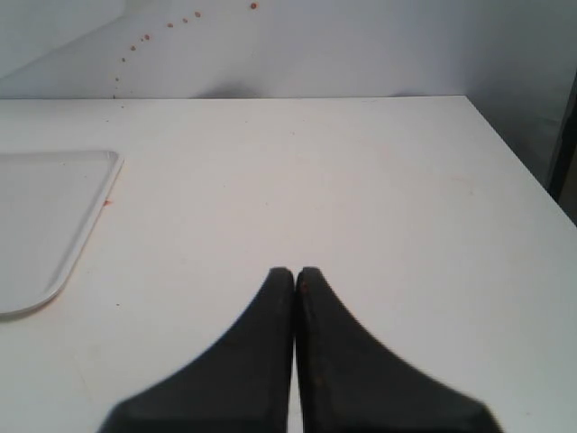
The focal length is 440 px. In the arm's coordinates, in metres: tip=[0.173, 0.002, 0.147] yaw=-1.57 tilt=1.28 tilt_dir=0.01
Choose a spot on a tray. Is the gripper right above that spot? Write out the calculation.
Tray: at (53, 217)
Spot straight below the gripper: below the image
Error right in the image ≈ -0.247 m
Error up in the image ≈ 0.290 m
Image right, in the arm's axes = (cos(yaw), sin(yaw)) = (cos(-1.57), sin(-1.57)) = (0.001, -1.000)
Image up, in the arm's axes = (-sin(yaw), cos(yaw)) = (1.000, 0.001)
Move = error right × image right + error up × image up = -0.247 × (0.001, -1.000) + 0.290 × (1.000, 0.001) = (0.290, 0.247) m
New position = tip + move = (0.173, 0.002) + (0.290, 0.247) = (0.463, 0.249) m
Distance to move = √(0.290² + 0.247²) = 0.381 m
Lined up (within 0.02 m)? 0.381 ≥ 0.02, so no
